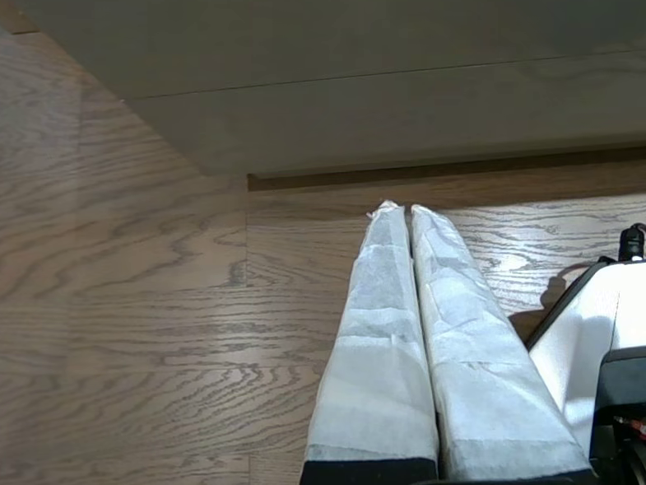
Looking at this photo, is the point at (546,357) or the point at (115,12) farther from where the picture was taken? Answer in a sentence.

Of the point at (546,357) and the point at (115,12), the camera is farther from the point at (546,357).

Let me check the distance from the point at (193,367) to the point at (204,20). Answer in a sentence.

From the point at (193,367) to the point at (204,20) it is 0.574 m.

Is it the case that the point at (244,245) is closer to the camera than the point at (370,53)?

No

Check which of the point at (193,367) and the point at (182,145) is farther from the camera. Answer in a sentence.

Between the point at (193,367) and the point at (182,145), the more distant from the lens is the point at (193,367).

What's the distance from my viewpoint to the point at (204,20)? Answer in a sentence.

Looking through the camera, the point at (204,20) is about 0.455 m away.

